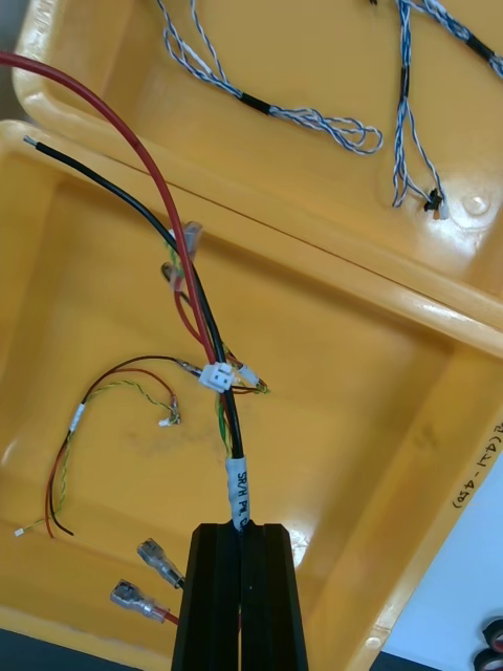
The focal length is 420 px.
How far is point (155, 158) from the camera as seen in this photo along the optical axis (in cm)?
21.0

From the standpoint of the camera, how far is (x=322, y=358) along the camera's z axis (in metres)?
0.301

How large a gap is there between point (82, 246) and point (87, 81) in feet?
0.325

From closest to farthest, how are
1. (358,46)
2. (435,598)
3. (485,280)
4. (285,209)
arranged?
(285,209) < (358,46) < (485,280) < (435,598)

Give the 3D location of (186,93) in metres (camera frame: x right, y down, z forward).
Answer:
(-0.036, -0.152, 0.259)

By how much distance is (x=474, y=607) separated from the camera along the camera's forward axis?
36.2cm

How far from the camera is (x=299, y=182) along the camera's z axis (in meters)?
0.274

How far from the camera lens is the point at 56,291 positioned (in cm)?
28.6

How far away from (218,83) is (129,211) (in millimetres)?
98

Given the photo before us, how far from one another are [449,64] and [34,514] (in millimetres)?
436

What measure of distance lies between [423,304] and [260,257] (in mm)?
95

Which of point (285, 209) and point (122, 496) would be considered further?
point (122, 496)

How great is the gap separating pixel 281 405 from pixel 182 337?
89 millimetres

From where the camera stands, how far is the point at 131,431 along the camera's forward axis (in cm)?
31.1

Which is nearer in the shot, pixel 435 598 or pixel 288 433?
pixel 288 433

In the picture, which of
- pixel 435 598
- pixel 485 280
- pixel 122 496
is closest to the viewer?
pixel 485 280

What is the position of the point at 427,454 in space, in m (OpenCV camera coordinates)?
(0.130, 0.084, 0.290)

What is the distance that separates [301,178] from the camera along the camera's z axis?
0.273 metres

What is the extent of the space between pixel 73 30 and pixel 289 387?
0.248 metres

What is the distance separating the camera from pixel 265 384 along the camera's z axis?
0.999 ft

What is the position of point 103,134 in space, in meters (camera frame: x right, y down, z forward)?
(-0.070, -0.101, 0.206)

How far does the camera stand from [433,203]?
27.3 cm
